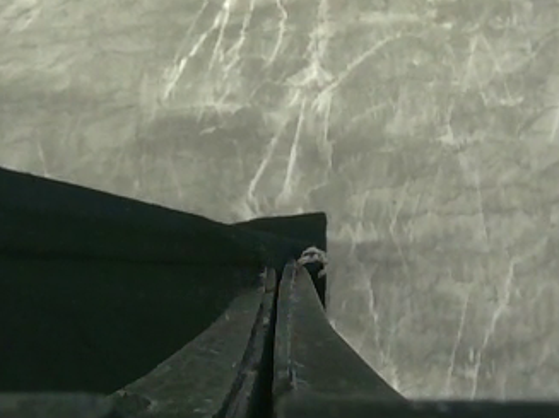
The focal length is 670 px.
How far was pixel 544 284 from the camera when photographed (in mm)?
245

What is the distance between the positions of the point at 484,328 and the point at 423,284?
1.07 inches

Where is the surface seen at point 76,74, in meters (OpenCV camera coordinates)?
(-0.082, -0.055, 0.273)

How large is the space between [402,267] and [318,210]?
38mm

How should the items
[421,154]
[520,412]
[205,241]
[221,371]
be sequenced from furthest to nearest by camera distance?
1. [421,154]
2. [205,241]
3. [221,371]
4. [520,412]

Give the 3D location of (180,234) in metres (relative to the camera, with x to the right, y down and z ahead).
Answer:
(-0.034, 0.009, 0.232)

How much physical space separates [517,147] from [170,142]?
0.136 meters

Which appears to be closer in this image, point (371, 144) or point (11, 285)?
point (11, 285)

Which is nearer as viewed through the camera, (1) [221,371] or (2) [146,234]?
(1) [221,371]

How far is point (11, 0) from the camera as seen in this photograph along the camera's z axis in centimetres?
28.2

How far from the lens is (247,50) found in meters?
0.273

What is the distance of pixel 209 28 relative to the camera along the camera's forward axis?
27.6 centimetres

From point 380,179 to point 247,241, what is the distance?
0.196 ft

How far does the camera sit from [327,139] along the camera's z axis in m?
0.262

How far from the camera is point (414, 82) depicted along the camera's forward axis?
0.267 metres

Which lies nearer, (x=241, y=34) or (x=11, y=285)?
(x=11, y=285)

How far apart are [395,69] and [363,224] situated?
66 millimetres

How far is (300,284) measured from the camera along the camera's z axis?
0.133m

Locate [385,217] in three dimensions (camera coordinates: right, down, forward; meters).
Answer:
(0.040, 0.003, 0.254)

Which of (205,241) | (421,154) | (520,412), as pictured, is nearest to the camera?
(520,412)

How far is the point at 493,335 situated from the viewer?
24.1cm

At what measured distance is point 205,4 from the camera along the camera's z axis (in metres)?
0.279

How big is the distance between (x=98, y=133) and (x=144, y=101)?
0.87 inches
